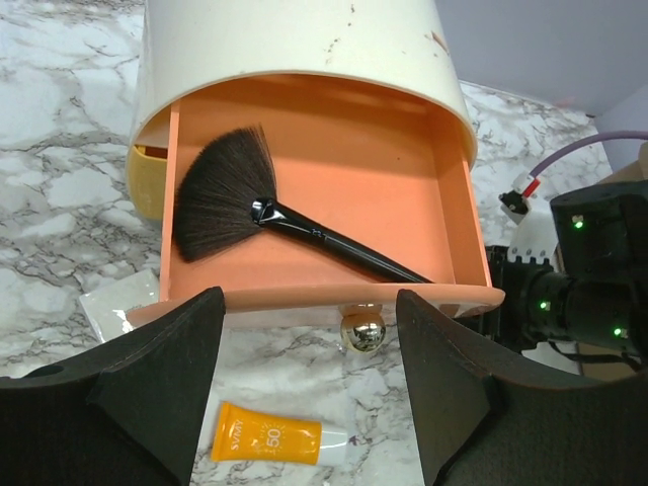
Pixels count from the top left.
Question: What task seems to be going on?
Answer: The gripper seems to be opening or closing a drawer with a brush inside.

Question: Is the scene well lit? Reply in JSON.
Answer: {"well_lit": true}

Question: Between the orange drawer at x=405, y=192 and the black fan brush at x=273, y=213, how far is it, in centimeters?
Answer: approx. 10 cm

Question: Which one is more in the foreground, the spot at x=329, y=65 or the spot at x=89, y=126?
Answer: the spot at x=329, y=65

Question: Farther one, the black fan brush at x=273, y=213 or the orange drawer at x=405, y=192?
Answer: the orange drawer

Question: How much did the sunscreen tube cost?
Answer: Can't tell from the photo.

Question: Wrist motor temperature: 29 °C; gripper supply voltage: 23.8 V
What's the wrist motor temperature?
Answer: 29 °C

